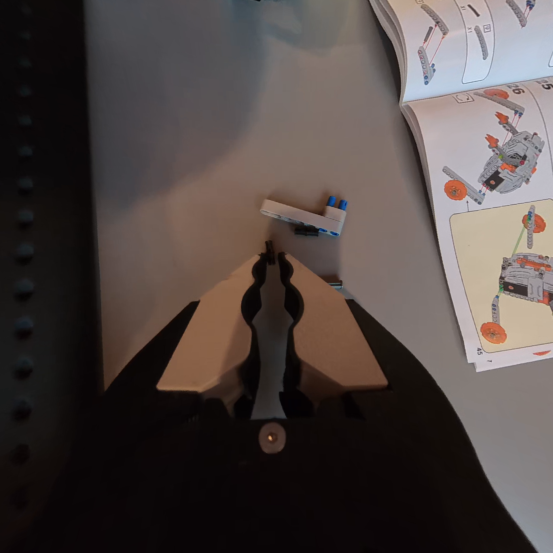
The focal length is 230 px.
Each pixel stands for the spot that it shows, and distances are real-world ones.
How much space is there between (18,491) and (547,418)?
297 mm

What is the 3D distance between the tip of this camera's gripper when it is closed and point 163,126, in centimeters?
12.6

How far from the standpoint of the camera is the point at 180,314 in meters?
0.089

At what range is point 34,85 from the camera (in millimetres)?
152

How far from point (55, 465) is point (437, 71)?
1.079 feet

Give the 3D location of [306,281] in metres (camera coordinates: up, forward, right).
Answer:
(-0.002, 0.107, 0.014)

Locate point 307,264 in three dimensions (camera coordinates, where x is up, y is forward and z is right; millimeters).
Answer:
(8, 154, 20)

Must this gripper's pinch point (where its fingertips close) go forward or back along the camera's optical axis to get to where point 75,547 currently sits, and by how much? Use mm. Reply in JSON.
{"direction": "back", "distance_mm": 116}

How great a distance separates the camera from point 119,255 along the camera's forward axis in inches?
6.15

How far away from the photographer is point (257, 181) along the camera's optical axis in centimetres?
16.2

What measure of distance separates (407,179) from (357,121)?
0.181ft

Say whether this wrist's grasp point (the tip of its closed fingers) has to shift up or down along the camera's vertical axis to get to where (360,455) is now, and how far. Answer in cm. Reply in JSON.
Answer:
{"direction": "down", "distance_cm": 5.0}

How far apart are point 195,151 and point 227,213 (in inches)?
2.05

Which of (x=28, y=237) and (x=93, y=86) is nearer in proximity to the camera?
(x=28, y=237)

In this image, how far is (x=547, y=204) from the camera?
0.152 metres

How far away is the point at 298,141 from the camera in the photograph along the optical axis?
0.542 ft

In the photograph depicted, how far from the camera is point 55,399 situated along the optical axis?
128mm

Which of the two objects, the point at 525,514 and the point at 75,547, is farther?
the point at 525,514

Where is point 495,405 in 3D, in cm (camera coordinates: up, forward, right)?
(-7.8, 14.0, 13.2)

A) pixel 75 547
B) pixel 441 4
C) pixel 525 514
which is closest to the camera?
pixel 75 547

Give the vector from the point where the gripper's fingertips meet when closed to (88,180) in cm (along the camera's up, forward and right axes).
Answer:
(5.3, 0.7, -12.8)

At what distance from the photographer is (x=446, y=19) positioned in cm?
15.1

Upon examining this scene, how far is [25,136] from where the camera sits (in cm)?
14.7

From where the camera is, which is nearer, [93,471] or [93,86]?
[93,471]

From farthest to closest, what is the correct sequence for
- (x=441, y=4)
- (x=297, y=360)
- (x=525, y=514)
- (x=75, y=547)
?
(x=441, y=4), (x=525, y=514), (x=297, y=360), (x=75, y=547)

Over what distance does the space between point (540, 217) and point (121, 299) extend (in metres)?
0.280

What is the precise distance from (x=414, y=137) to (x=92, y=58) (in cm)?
24.7
